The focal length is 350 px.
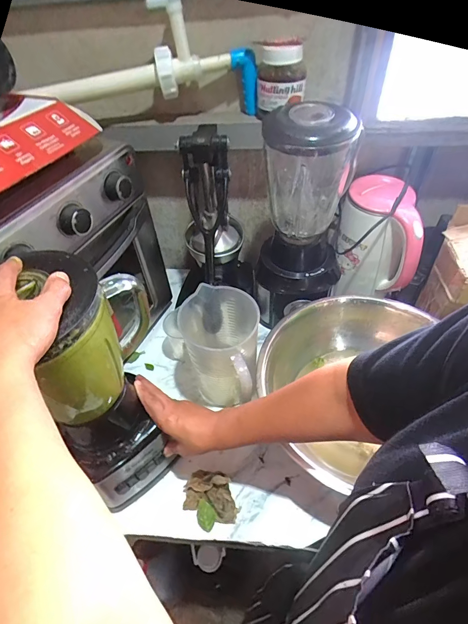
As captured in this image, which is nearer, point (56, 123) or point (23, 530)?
point (23, 530)

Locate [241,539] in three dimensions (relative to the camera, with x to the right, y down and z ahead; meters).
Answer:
(0.011, 0.342, 0.524)

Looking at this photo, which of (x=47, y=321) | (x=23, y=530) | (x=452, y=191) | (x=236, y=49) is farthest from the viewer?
(x=452, y=191)

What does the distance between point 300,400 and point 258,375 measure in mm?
170

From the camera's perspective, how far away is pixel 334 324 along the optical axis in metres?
0.673

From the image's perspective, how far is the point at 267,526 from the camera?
537 mm

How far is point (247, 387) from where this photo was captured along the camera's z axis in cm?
53.5

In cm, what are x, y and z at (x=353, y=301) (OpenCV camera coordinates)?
(22.4, -2.0, 65.4)

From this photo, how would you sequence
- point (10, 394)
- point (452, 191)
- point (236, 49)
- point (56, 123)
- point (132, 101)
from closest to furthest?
point (10, 394) → point (56, 123) → point (236, 49) → point (132, 101) → point (452, 191)

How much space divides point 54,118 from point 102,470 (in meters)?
0.480

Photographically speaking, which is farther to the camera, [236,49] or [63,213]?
[236,49]

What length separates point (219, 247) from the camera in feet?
2.262

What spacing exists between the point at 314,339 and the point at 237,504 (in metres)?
0.323

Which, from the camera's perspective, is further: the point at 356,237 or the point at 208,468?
the point at 356,237

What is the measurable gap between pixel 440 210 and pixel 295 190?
45.9 centimetres

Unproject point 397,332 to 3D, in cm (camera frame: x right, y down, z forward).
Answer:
(30.3, 3.7, 64.6)

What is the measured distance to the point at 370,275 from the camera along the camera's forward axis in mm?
730

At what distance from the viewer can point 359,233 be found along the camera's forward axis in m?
0.682

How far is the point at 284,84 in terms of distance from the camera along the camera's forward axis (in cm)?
55.8

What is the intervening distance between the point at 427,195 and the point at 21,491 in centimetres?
81.8

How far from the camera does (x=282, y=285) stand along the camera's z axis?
2.175 feet

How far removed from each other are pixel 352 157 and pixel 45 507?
1.855 ft

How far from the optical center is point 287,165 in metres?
0.497
